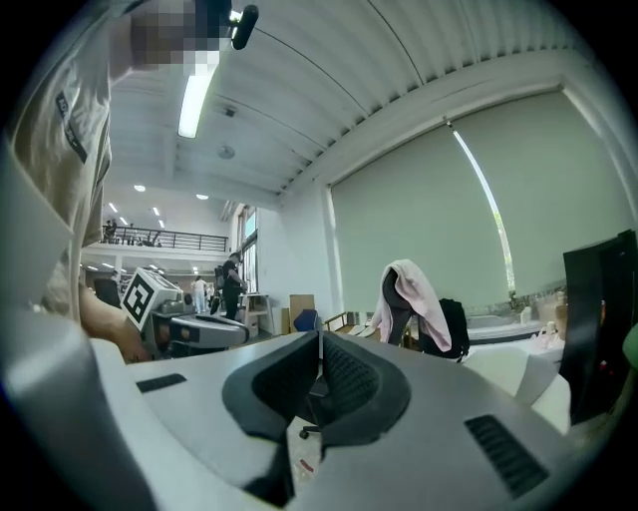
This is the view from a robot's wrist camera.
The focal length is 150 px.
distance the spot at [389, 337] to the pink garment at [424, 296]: 0.2 meters
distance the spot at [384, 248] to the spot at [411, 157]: 1.1 meters
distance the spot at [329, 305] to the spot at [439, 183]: 1.8 meters
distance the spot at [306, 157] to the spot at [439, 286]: 2.4 meters
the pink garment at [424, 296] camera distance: 0.5 meters
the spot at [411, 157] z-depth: 1.3 meters
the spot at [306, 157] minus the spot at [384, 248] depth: 0.4 meters
